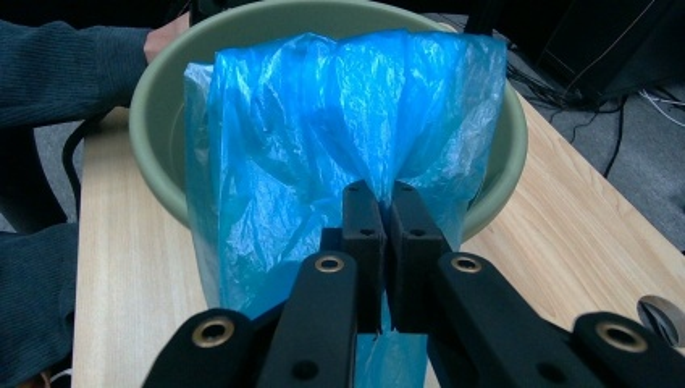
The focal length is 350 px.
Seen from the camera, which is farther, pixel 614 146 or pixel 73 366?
pixel 614 146

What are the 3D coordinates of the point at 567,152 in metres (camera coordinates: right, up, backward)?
(0.303, 0.055, -0.468)

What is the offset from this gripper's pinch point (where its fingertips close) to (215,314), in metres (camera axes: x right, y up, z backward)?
(-0.031, -0.014, 0.052)

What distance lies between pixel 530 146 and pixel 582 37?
47.26 inches

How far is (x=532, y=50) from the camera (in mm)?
1457

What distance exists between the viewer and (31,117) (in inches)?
12.85

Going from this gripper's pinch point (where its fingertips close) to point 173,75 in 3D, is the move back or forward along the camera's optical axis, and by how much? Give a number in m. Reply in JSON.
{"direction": "forward", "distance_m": 0.096}

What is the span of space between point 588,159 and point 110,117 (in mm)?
1516

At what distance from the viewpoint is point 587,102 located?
1477 millimetres

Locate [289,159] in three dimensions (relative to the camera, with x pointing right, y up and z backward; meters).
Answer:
(-0.020, 0.013, -0.133)

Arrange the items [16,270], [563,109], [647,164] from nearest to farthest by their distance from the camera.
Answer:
[16,270] → [647,164] → [563,109]

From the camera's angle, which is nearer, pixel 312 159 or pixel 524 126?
pixel 312 159

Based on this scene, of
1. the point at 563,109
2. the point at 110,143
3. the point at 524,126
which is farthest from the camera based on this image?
the point at 563,109

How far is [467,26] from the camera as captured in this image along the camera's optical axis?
146.3 centimetres

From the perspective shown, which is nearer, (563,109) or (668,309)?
(668,309)

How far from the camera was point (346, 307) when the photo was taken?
6.0 centimetres

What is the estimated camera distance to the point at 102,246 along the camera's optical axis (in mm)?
342

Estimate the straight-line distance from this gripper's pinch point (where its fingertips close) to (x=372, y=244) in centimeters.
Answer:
3.4

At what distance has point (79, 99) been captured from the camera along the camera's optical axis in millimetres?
333

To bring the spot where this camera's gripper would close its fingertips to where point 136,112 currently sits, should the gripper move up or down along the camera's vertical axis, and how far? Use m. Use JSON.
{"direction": "up", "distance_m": 0.047}

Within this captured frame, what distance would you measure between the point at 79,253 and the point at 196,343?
1.200ft

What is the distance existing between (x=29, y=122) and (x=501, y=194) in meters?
0.411

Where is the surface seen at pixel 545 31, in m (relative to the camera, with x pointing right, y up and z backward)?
(0.801, 0.638, -1.373)

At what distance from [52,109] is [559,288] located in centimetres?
52.2

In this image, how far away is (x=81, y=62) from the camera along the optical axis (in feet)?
1.073

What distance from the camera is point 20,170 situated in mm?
426

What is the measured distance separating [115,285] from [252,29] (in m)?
0.258
